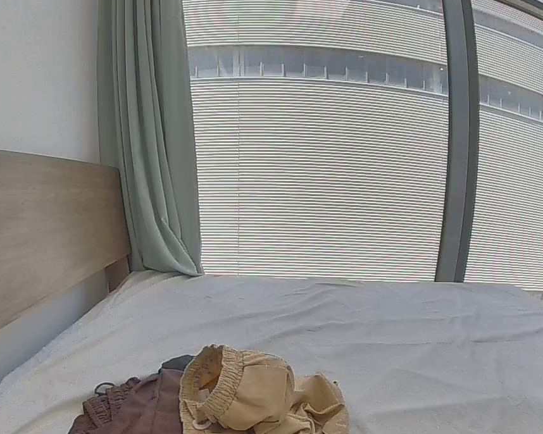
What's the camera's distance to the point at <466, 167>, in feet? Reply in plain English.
Seen from the camera, the point at <466, 167> lies at a depth of 5 ft.

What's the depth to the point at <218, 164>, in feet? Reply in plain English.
The camera sees the point at <218, 164> at a depth of 5 ft.

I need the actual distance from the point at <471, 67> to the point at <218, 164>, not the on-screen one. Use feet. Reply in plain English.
Measured in 3D, the distance from the point at <471, 67> to the point at <218, 164> is 4 ft.

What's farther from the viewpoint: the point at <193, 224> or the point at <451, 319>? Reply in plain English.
Depth comparison of the point at <193, 224> and the point at <451, 319>: the farther is the point at <193, 224>.

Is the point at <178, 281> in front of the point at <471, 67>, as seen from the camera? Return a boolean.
True

